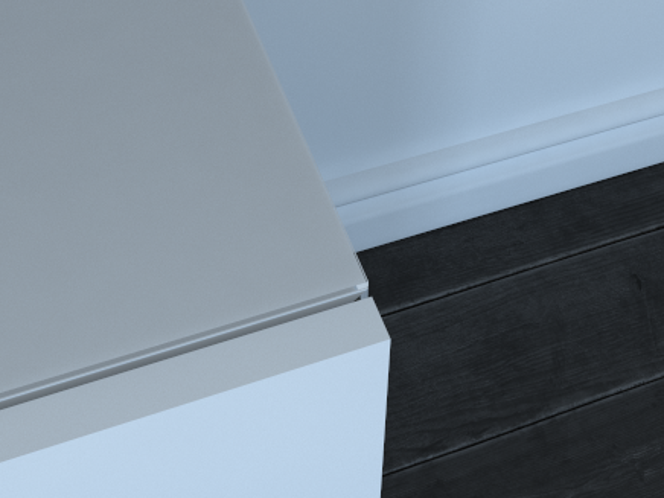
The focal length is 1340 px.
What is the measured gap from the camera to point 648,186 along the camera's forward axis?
5.24 ft

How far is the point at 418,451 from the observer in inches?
55.0

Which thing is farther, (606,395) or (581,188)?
(581,188)

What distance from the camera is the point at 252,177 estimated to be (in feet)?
34.5

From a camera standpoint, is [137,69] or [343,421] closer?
[343,421]

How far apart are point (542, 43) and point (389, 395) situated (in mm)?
402

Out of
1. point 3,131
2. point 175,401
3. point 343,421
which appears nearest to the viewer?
point 175,401

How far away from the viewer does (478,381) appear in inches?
56.8

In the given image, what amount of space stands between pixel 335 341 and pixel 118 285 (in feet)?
31.9

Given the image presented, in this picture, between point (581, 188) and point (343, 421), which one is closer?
point (343, 421)

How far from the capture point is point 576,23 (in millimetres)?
1386

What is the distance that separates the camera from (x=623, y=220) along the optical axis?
5.14ft

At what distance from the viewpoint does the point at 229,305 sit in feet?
34.1

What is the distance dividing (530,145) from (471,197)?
9cm

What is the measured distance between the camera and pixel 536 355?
1460mm

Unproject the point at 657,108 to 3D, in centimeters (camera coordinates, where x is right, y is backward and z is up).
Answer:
(37, -152, 16)

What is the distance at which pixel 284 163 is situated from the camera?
417 inches

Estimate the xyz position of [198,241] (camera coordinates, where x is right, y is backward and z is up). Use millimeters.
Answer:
(-1012, -10404, 70)

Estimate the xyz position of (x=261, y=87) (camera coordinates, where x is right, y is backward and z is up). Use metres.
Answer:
(-0.56, -10.56, 1.27)

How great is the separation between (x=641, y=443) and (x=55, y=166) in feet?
29.8

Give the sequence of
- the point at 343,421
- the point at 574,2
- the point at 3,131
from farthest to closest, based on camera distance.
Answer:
the point at 3,131 > the point at 574,2 > the point at 343,421

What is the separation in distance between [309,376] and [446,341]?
34.2 inches

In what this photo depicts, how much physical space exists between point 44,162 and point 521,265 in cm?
892
